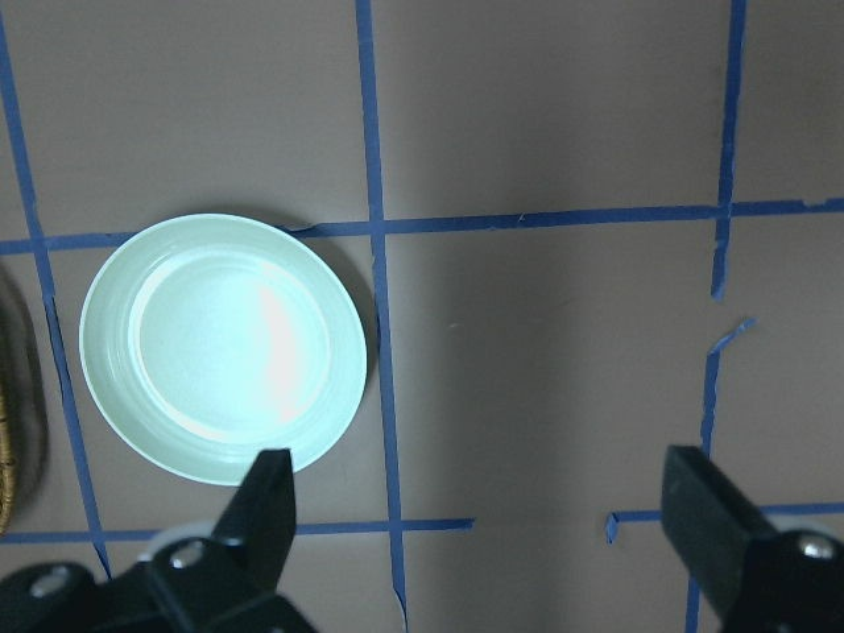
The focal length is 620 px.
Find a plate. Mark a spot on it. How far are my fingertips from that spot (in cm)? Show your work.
Where the fingertips would meet: pixel (476, 464), depth ≈ 15.9 cm
Plate: pixel (224, 348), depth ≈ 44.3 cm
Ahead = object depth − fingertip depth = 44.3 − 15.9 = 28.4 cm
Right of the fingertips ≈ -16.0 cm
Down from the fingertips ≈ -1.4 cm
Distance = √(ahead² + right² + down²) = √(28.4² + (-16.0)² + (-1.4)²) = 32.6 cm
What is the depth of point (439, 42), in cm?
39.6
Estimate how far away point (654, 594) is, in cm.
49.4
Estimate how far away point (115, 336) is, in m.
0.433
